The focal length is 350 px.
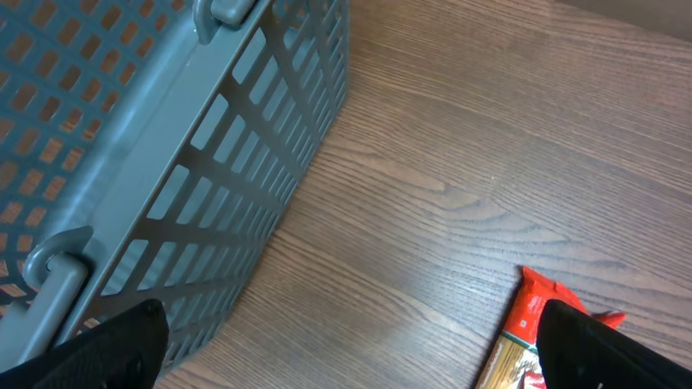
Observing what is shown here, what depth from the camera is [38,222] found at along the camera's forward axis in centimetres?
36.5

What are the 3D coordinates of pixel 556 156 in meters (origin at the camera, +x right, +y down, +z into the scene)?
(0.220, -0.042, 0.369)

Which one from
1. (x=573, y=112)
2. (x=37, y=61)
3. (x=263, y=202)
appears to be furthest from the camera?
(x=573, y=112)

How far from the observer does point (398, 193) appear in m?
0.380

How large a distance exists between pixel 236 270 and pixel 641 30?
49.7cm

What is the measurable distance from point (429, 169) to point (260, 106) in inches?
9.29

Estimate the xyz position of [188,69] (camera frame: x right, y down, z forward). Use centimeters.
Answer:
(-5.5, -4.3, 12.0)

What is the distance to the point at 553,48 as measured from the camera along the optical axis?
0.394 meters

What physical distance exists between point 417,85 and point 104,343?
0.389 meters

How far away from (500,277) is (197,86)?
1.086ft

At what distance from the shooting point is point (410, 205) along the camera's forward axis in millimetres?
376

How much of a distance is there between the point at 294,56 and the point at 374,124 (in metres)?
0.206

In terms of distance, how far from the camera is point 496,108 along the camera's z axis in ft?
1.269

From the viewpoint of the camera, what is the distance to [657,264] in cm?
33.7

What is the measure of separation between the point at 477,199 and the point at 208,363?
33.2 centimetres

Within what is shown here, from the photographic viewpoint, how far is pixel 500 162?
1.227 ft

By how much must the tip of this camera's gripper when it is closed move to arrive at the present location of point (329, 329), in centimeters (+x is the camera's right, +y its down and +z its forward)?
(-1.8, 10.3, 26.5)

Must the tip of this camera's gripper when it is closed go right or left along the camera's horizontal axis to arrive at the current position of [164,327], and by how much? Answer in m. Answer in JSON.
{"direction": "left", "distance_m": 0.049}

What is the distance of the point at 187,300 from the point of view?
0.738 ft

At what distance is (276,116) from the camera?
8.57 inches

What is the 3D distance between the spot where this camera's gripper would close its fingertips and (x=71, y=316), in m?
0.086

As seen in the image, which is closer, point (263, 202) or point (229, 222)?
point (229, 222)

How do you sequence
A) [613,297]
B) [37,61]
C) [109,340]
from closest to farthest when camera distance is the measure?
[109,340] → [37,61] → [613,297]

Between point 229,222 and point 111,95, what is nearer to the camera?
point 229,222

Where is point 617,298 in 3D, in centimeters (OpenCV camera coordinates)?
(26.0, 9.9, 33.5)

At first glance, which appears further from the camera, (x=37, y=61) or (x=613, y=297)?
(x=613, y=297)

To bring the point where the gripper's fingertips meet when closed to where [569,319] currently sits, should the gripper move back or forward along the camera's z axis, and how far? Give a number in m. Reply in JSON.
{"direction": "back", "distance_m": 0.017}
